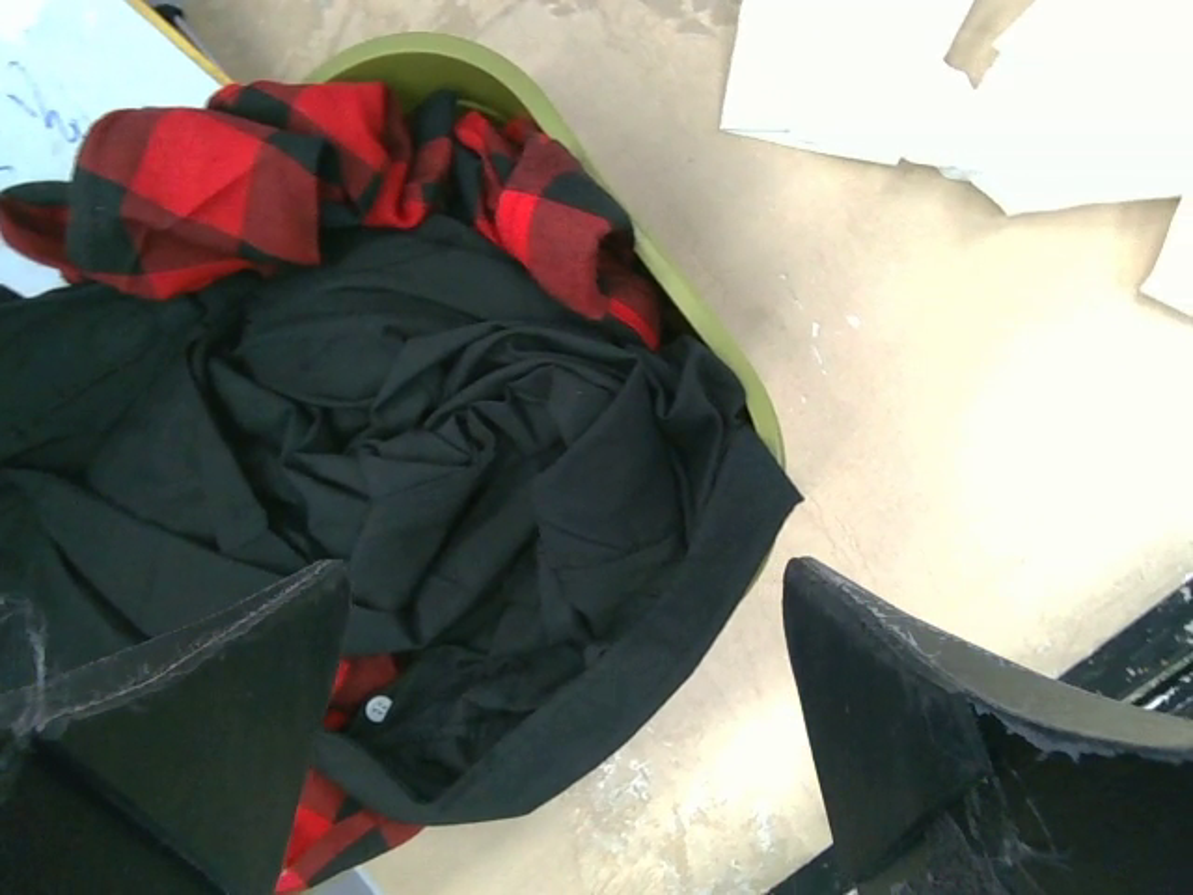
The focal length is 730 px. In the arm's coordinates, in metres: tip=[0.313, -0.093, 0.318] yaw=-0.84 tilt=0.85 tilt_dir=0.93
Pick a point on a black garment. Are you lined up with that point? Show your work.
Black garment: pixel (552, 502)
Where the gripper would land if lowered straight down: (652, 520)
Gap right in the image ≈ -0.037 m
Gap up in the image ≈ 0.007 m
Image right, in the arm's axes = (cos(yaw), sin(yaw)) = (cos(-0.84), sin(-0.84)) = (0.667, -0.745)
Image up, in the arm's axes = (-sin(yaw), cos(yaw)) = (0.745, 0.667)
Move = gap right · image right + gap up · image up = -0.037 · (0.667, -0.745) + 0.007 · (0.745, 0.667) = (-0.019, 0.032) m
Target = tip + move = (0.313, -0.093) + (-0.019, 0.032) = (0.294, -0.061) m
Distance to move = √((-0.019)² + 0.032²) = 0.037 m
Lined up (within 0.02 m)? 0.037 ≥ 0.02, so no
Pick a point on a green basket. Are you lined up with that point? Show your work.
Green basket: pixel (416, 64)
Where the gripper would land if lowered straight down: (652, 520)
Gap right in the image ≈ -0.099 m
Gap up in the image ≈ 0.184 m
Image right, in the arm's axes = (cos(yaw), sin(yaw)) = (cos(-0.84), sin(-0.84)) = (0.667, -0.745)
Image up, in the arm's axes = (-sin(yaw), cos(yaw)) = (0.745, 0.667)
Move = gap right · image right + gap up · image up = -0.099 · (0.667, -0.745) + 0.184 · (0.745, 0.667) = (0.071, 0.196) m
Target = tip + move = (0.313, -0.093) + (0.071, 0.196) = (0.384, 0.103) m
Distance to move = √(0.071² + 0.196²) = 0.208 m
Lined up (within 0.02 m)? 0.208 ≥ 0.02, so no
